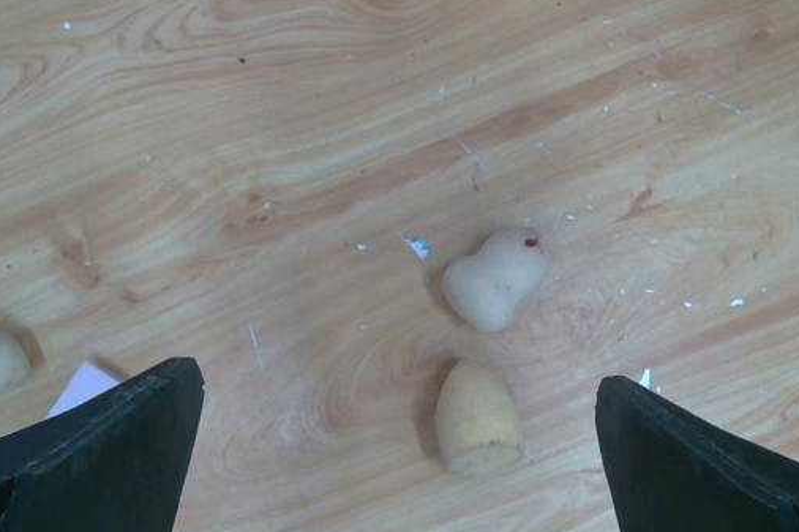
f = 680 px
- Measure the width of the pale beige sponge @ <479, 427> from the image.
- Approximately 3.7 cm
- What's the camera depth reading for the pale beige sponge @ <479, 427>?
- Approximately 30.2 cm
